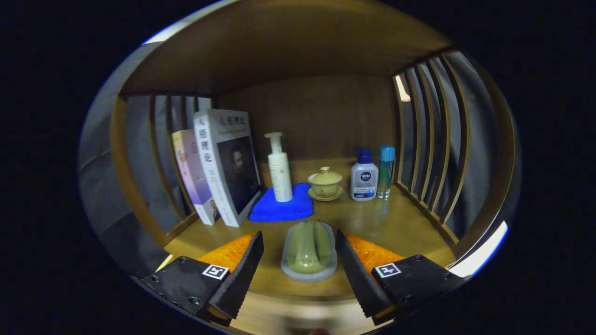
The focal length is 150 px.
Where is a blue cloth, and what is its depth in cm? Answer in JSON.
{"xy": [272, 211], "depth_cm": 30.4}
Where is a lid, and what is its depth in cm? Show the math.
Location: (328, 177)
Edge pixels: (314, 175), (341, 175)
Apparent size = 341 - 314 = 27 px
Physical size ≈ 6.4 cm
Distance from the camera = focal length · physical size / apparent size = 150 · 6.4 / 27 = 35.6 cm
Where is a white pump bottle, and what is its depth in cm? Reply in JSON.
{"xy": [278, 157], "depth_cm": 32.3}
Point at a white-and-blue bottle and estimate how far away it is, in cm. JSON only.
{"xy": [365, 170], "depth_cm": 30.9}
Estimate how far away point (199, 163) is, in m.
0.26
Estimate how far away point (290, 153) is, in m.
0.42
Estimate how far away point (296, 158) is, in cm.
42.5
